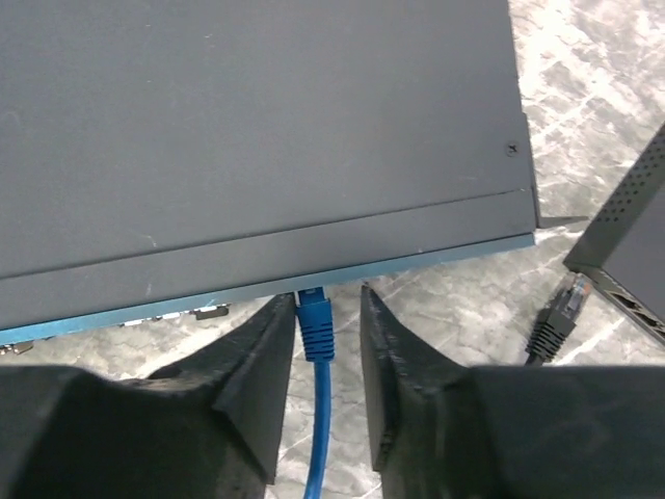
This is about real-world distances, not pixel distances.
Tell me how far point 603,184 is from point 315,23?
151 millimetres

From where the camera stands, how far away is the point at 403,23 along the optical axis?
14.2cm

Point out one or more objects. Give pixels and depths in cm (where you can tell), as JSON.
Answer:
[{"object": "switch", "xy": [260, 125], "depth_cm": 13.7}, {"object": "blue plug", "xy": [315, 324], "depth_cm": 14.6}, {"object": "black plug", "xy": [556, 317], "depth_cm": 18.3}, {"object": "worktop", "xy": [623, 83], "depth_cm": 19.0}, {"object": "small black box", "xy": [629, 250], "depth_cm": 16.9}, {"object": "blue cable", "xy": [318, 437]}]

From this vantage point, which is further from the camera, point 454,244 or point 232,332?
point 454,244

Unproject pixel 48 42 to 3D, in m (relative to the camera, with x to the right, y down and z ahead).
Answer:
(-0.095, -0.067, 0.132)

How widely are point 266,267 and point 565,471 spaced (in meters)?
0.116

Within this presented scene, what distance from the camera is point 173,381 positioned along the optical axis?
66 millimetres

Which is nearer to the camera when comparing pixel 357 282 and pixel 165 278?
pixel 165 278

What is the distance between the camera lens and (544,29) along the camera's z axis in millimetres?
184

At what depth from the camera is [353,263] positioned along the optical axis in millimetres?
140

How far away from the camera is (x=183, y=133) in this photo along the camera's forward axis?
13.5cm

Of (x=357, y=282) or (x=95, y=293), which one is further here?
(x=357, y=282)

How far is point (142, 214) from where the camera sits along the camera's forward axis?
0.134m

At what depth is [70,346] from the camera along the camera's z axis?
17.0 cm

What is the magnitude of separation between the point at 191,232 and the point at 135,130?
0.038m

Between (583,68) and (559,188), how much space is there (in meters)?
0.056

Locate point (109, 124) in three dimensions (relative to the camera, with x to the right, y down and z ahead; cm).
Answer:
(-7.6, -4.1, 13.4)

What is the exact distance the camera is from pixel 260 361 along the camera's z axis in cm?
8.5
